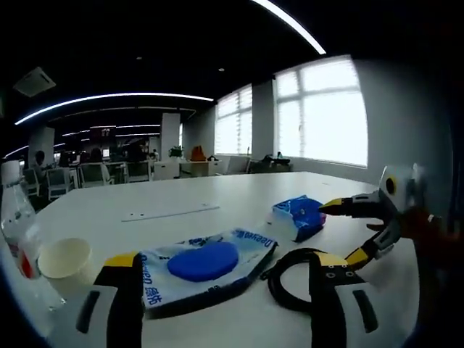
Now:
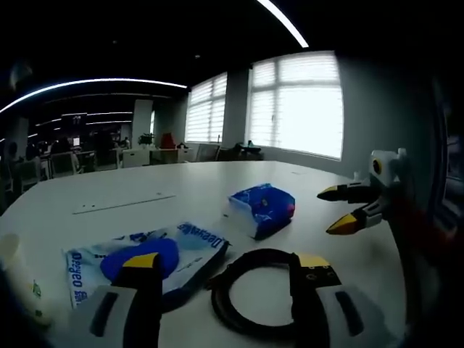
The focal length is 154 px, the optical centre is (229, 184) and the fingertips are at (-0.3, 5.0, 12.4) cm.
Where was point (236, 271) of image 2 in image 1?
[284, 265]
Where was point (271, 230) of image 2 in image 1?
[308, 234]
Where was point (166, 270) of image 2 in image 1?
[230, 265]
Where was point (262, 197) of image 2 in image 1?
[300, 207]
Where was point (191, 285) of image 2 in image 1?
[252, 275]
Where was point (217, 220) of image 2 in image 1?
[262, 227]
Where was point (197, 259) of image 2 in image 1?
[254, 256]
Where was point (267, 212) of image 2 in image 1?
[304, 219]
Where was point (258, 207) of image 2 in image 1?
[297, 216]
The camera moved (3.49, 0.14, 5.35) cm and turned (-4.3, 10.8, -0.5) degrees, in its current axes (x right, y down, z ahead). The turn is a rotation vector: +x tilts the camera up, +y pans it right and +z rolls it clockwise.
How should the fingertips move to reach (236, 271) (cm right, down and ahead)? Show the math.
Same point in image 1: (284, 265)
Lens distortion: too large to triangulate
Estimated depth ~ 16.9 cm
Right of the camera ~ 0.9 cm
Down from the camera ~ 10.9 cm
Offset = (right, down, depth) - fingertips = (0.9, 10.9, 16.9) - (-0.3, 5.0, 12.4) = (1.2, 5.9, 4.5) cm
If I closed now, would that point be between the fingertips? no
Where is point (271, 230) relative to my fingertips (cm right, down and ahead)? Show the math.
Same point in image 1: (308, 234)
Lens distortion: too large to triangulate
Estimated depth ~ 27.4 cm
Right of the camera ~ 8.0 cm
Down from the camera ~ 8.9 cm
Offset = (right, down, depth) - fingertips = (8.0, 8.9, 27.4) - (-0.3, 5.0, 12.4) = (8.3, 3.9, 15.0) cm
If I closed now, would that point be between the fingertips? no
